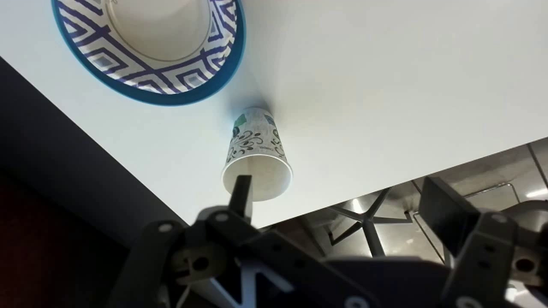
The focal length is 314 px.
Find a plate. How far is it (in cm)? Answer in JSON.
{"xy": [158, 47], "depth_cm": 33.1}
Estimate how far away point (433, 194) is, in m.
0.15
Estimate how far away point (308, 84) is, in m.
0.43
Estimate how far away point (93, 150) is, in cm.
79.0
